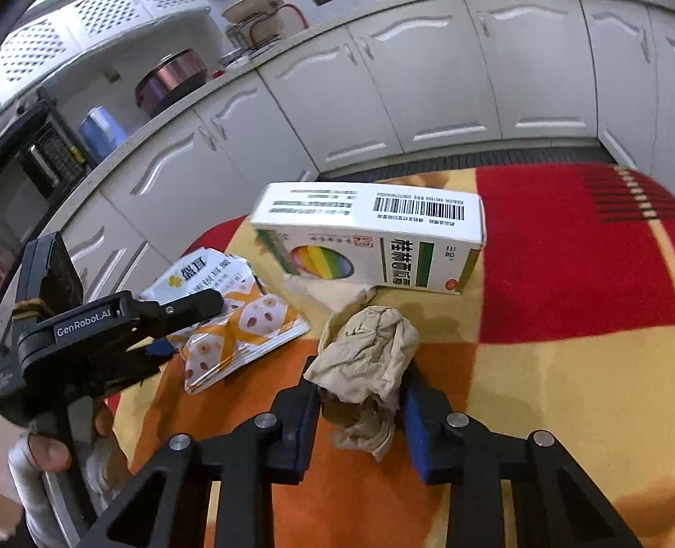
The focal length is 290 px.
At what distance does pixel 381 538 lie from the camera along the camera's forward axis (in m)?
0.083

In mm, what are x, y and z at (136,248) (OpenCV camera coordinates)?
(-546, -78, 647)

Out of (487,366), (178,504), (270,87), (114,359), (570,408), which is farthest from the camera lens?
(270,87)

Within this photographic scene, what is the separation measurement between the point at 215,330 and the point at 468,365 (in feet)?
0.465

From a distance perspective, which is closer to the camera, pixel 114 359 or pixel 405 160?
pixel 114 359

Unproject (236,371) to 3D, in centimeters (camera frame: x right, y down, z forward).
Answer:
(-7.1, 6.6, 18.5)

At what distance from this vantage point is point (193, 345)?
15.4cm

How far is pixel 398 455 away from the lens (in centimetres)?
10.7

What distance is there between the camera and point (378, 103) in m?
1.071

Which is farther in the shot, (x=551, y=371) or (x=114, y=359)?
(x=114, y=359)

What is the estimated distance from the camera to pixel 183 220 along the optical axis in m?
0.787

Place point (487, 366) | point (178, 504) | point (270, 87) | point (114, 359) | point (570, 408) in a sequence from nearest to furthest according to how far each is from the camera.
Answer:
point (178, 504)
point (570, 408)
point (487, 366)
point (114, 359)
point (270, 87)

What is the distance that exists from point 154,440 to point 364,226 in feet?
0.788

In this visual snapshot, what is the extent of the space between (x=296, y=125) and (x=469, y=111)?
2.598 ft

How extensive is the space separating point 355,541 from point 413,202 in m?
0.153

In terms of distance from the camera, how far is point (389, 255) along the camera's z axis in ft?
0.423

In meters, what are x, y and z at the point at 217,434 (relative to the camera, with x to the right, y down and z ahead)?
(-0.081, 0.104, 0.158)

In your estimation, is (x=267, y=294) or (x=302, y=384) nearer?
(x=302, y=384)

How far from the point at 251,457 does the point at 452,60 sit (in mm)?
1230

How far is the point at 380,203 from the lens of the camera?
0.398ft

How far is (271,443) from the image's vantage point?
0.230 feet

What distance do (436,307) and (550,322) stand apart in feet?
0.203

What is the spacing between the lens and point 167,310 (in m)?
0.152
